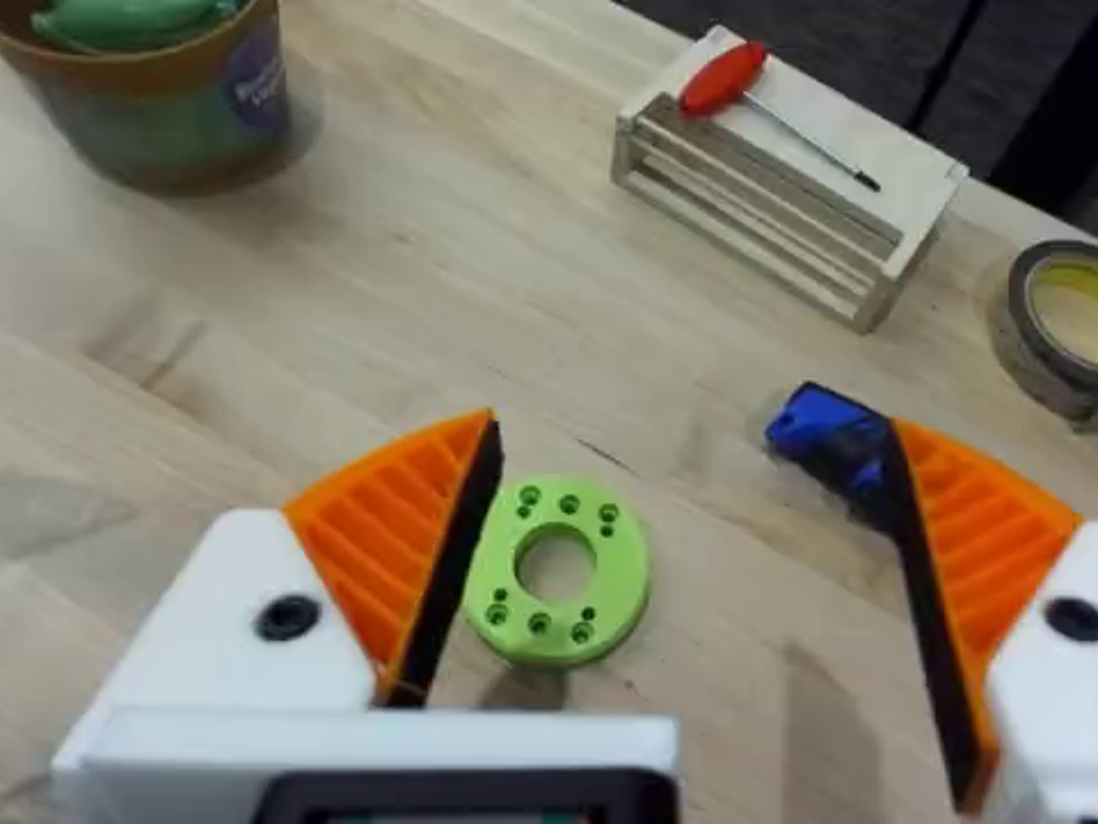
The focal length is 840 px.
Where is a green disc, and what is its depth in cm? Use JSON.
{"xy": [543, 632], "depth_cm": 36.6}
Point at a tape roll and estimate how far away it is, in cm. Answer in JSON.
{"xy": [1080, 317], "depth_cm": 52.1}
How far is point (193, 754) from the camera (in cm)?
11.2
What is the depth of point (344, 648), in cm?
14.0
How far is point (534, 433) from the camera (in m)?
0.43
